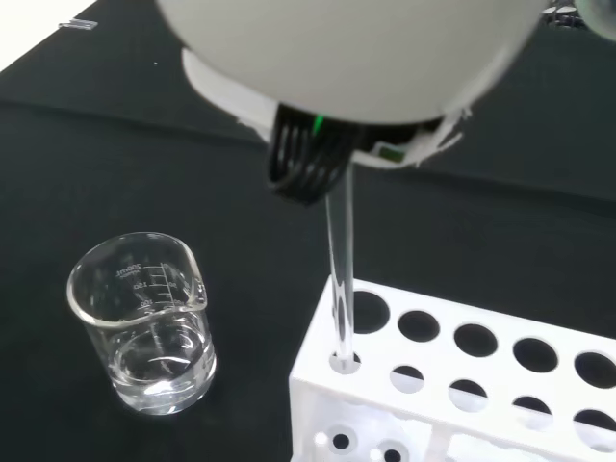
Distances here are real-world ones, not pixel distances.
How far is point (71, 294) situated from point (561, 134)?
1.560 ft

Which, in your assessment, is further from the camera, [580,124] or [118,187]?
[580,124]

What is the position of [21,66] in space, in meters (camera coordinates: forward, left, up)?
(0.695, 0.338, 0.194)

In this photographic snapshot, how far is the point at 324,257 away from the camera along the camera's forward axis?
46.4 cm

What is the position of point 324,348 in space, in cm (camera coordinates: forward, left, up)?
(29.9, -0.7, -6.0)

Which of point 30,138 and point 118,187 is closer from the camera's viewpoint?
point 118,187

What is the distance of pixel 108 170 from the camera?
0.548 m

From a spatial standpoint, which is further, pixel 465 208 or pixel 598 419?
pixel 465 208

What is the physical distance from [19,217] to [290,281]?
0.243 m

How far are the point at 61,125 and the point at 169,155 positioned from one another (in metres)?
0.130

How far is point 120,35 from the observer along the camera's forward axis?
0.753 meters

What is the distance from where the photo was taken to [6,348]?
0.405 meters

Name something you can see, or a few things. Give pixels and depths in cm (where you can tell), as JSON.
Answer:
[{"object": "rod", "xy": [339, 261]}, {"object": "rack", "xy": [452, 390], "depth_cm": 29.4}, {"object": "beaker", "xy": [145, 332]}]

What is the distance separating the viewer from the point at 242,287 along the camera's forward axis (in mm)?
443

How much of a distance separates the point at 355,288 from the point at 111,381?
177 mm

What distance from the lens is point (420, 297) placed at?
326 mm

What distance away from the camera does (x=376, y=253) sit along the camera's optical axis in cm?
46.5

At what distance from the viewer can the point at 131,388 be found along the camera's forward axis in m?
0.352
